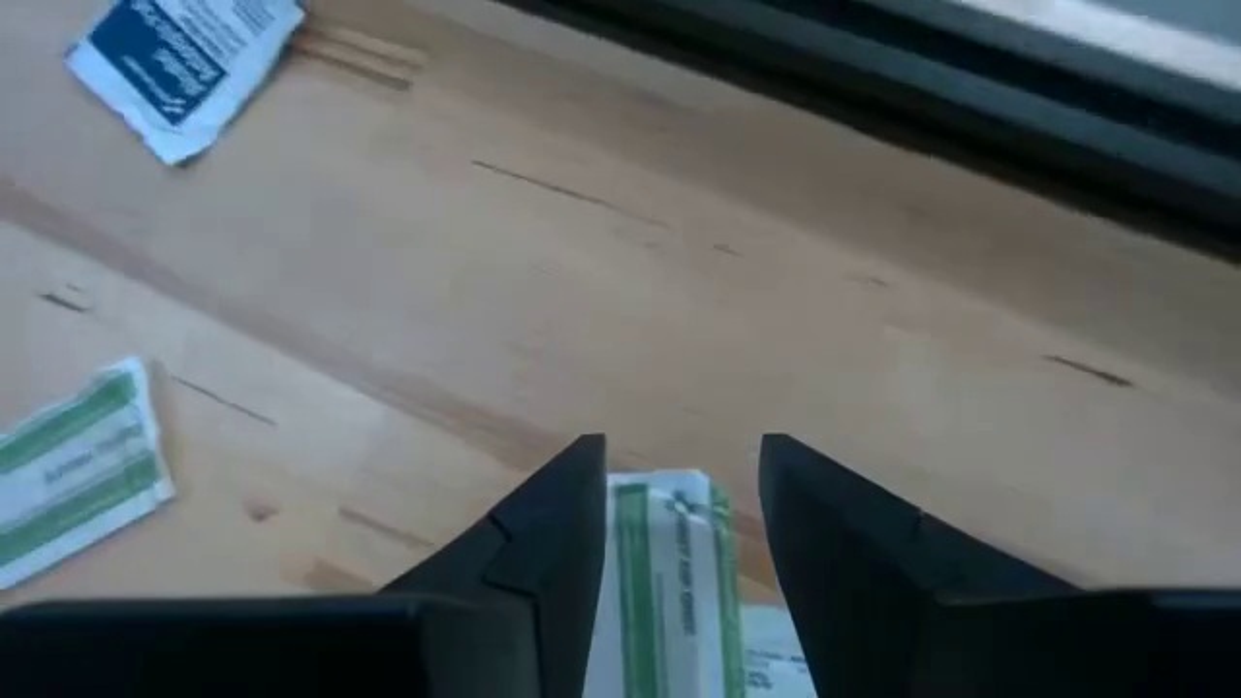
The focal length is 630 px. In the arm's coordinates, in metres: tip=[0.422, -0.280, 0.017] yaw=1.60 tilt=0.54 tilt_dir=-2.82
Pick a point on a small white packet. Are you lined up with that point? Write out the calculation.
Small white packet: pixel (175, 57)
Spot straight below the gripper: (700, 455)
Error right in the picture ~ -0.126 m
Error up in the picture ~ 0.095 m
Picture right, in the arm's axes = (cos(yaw), sin(yaw)) = (cos(1.60), sin(1.60)) = (-0.029, 1.000)
Picture up, in the arm's axes = (-sin(yaw), cos(yaw)) = (-1.000, -0.029)
Move = error right * picture right + error up * picture up = -0.126 * (-0.029, 1.000) + 0.095 * (-1.000, -0.029) = (-0.091, -0.129) m
Target = tip + move = (0.422, -0.280) + (-0.091, -0.129) = (0.331, -0.409) m
Length of the move = sqrt((-0.091)**2 + (-0.129)**2) = 0.158 m
Lined up (within 0.02 m)? 0.158 >= 0.02, so no
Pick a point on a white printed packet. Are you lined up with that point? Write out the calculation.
White printed packet: pixel (84, 468)
Spot straight below the gripper: (700, 455)
Error right in the picture ~ -0.141 m
Error up in the picture ~ -0.004 m
Picture right, in the arm's axes = (cos(yaw), sin(yaw)) = (cos(1.60), sin(1.60)) = (-0.029, 1.000)
Picture up, in the arm's axes = (-sin(yaw), cos(yaw)) = (-1.000, -0.029)
Move = error right * picture right + error up * picture up = -0.141 * (-0.029, 1.000) + (-0.004) * (-1.000, -0.029) = (0.008, -0.141) m
Target = tip + move = (0.422, -0.280) + (0.008, -0.141) = (0.430, -0.421) m
Length of the move = sqrt(0.008**2 + (-0.141)**2) = 0.141 m
Lined up (within 0.02 m)? 0.141 >= 0.02, so no
